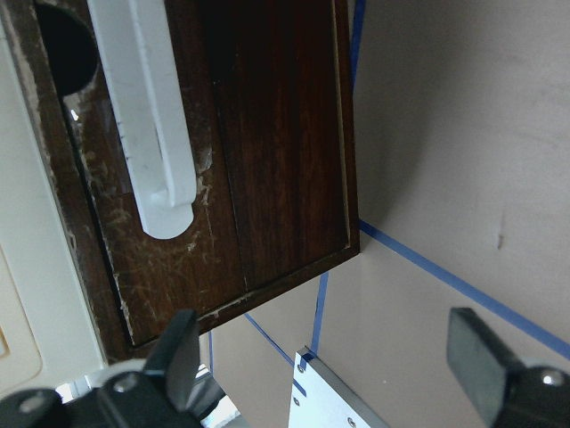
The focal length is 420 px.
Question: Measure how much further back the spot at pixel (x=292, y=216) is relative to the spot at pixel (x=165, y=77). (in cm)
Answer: 10.9

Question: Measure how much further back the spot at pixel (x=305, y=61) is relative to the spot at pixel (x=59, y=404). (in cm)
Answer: 18.3

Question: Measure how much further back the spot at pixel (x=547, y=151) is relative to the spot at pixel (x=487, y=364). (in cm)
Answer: 10.4

